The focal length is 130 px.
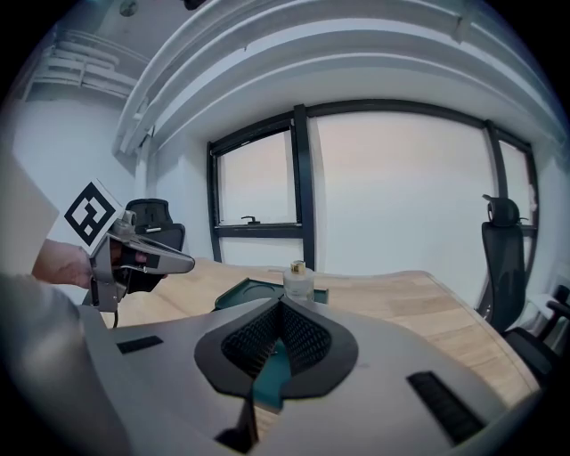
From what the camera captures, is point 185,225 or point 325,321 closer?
point 325,321

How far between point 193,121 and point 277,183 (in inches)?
35.09

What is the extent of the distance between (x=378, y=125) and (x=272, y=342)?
45.52 inches

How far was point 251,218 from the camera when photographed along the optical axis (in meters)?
1.06

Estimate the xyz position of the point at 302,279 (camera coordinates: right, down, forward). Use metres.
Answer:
(0.035, 0.096, 0.248)

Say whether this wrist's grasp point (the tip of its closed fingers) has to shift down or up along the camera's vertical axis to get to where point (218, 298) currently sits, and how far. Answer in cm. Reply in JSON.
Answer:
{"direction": "down", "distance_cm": 11.1}

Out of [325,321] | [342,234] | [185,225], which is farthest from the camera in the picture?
[185,225]

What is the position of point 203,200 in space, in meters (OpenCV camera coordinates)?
(-0.720, -0.256, 1.084)

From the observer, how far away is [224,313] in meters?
0.07

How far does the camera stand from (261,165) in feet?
3.19

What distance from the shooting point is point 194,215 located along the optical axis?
1.01m

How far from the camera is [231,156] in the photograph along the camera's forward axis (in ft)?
3.46

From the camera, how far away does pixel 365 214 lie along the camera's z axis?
2.547 ft

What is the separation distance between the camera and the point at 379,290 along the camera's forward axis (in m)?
0.37

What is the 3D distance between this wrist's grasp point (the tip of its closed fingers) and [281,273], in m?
0.50

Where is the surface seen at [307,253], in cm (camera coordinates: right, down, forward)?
(15.3, 15.6, 86.1)

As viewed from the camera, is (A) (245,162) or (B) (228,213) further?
(B) (228,213)

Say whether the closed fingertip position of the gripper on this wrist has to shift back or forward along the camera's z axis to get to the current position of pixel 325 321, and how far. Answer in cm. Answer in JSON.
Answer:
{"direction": "back", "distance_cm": 4.5}

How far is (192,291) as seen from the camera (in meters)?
0.43

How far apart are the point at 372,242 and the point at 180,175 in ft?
5.01

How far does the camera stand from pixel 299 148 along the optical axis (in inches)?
30.80

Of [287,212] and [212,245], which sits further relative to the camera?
[212,245]

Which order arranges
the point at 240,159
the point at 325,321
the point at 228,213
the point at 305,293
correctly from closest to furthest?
the point at 325,321, the point at 305,293, the point at 240,159, the point at 228,213

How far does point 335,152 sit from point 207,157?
1.10 meters

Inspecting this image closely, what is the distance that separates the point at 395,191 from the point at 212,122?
55.94 inches

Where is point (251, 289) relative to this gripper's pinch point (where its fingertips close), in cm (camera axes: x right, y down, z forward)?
(-8.2, 10.9, 23.8)

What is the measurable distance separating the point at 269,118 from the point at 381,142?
81.7 centimetres
